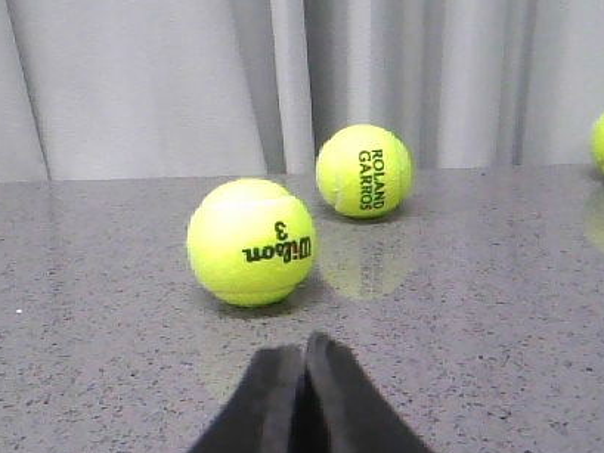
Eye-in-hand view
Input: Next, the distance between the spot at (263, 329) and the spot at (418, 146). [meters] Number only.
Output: 0.362
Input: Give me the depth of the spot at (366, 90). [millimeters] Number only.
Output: 642
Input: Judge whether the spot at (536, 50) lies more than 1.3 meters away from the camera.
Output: no
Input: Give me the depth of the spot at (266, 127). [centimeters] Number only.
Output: 67.0
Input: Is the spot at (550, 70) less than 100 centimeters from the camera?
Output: yes
